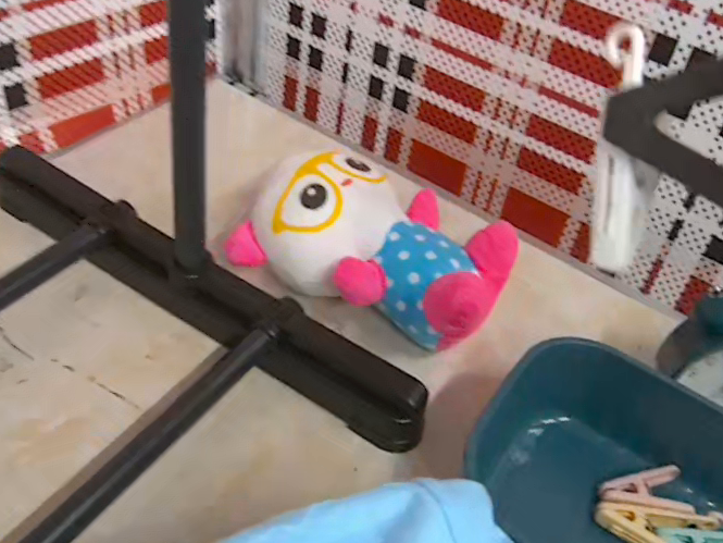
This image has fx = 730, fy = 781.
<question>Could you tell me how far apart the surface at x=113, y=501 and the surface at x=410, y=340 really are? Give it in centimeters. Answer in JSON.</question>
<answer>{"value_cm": 24.0}</answer>
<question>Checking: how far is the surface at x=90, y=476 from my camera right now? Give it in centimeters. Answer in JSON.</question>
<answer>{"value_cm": 43.2}</answer>
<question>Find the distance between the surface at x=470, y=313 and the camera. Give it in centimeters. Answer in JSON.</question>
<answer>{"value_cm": 49.2}</answer>
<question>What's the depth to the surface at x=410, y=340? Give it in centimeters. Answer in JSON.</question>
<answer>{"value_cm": 54.7}</answer>
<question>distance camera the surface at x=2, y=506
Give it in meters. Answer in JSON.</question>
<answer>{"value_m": 0.409}</answer>
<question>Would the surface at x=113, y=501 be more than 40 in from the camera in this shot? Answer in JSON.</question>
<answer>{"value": false}</answer>
